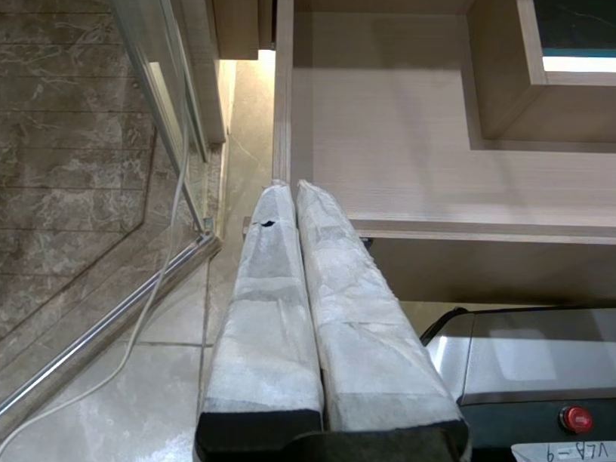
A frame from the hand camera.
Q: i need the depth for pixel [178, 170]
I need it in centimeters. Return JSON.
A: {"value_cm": 52.0}
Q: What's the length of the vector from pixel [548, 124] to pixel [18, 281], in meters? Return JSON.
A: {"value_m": 0.741}
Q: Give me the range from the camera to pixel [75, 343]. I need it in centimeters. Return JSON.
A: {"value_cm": 67.0}
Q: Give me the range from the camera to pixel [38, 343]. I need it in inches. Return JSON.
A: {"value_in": 26.0}
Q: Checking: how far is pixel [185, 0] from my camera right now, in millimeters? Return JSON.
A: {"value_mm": 508}
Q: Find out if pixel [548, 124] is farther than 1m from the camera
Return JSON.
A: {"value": false}
